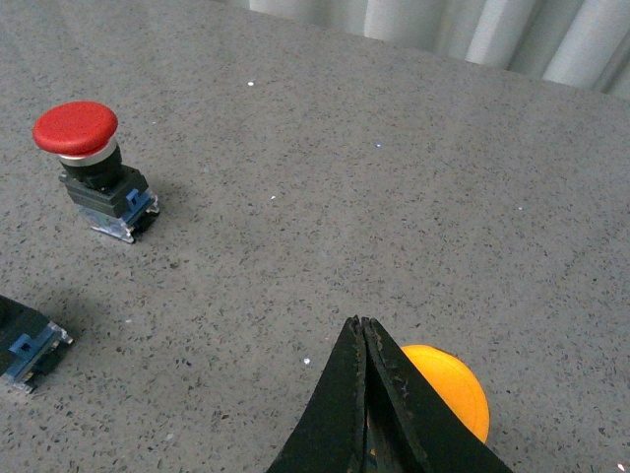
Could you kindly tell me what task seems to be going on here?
The gripper seems to be reaching for the round yellow-orange object, perhaps to pick it up or press it.
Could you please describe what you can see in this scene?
A speckled grey surface holds a few push-button parts, with a ridged pale backdrop behind it. One part has a round red cap on a black body, and another dark part is cut off at the left edge. A dark pointed gripper reaches in from the bottom, in front of a round yellow-orange object.
Compare the depth of point (506, 157) and the yellow button near (453, 389); which is closer to the camera? Tell me briefly.
Looks like the yellow button near (453, 389).
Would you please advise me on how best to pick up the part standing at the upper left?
Grip it gently around its black body, taking care not to press the cap on top.
